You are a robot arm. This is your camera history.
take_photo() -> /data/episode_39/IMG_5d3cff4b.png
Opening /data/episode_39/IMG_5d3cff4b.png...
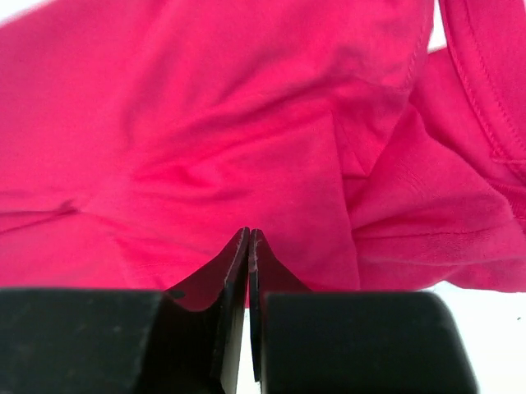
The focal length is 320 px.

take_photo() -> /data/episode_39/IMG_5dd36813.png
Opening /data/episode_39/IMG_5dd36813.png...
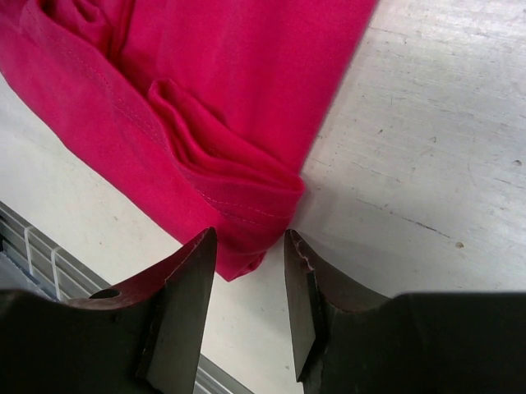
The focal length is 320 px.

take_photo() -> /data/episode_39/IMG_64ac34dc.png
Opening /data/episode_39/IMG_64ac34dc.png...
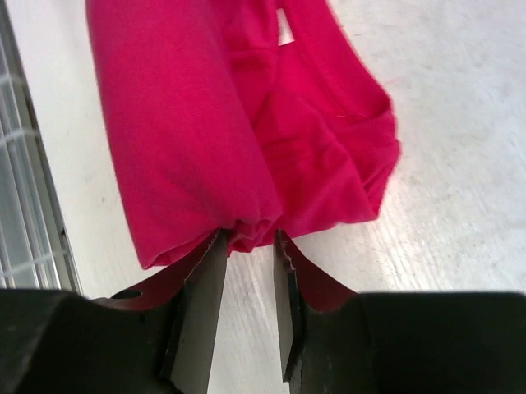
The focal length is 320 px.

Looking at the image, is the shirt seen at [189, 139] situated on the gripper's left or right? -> Left
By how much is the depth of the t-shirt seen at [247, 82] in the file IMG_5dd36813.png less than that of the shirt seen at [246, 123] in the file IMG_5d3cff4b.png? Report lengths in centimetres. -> 3.5 centimeters
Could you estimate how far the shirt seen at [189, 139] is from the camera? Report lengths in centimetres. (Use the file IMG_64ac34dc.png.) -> 15.8 centimeters
